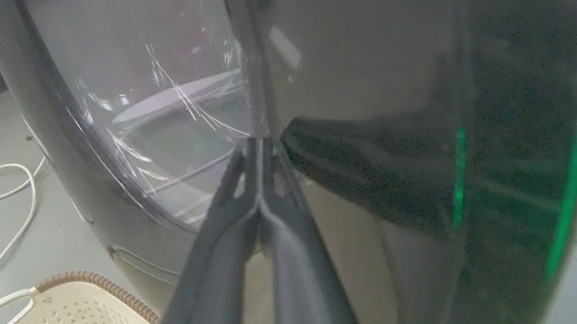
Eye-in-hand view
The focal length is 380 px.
The spot at (59, 212) and the spot at (126, 322): which is further from the camera?
The spot at (59, 212)

How much further from the camera does the spot at (6, 135) appear to be than the spot at (68, 292) in millimetres?
431 mm

Where along the depth axis is the spot at (118, 319), counting from the camera in millimetres?
476 mm

Distance of the spot at (59, 212) relative to the spot at (126, 322) in millimetres?
368 mm

what depth is the spot at (24, 212) at
Measure in millimetres.
710 mm

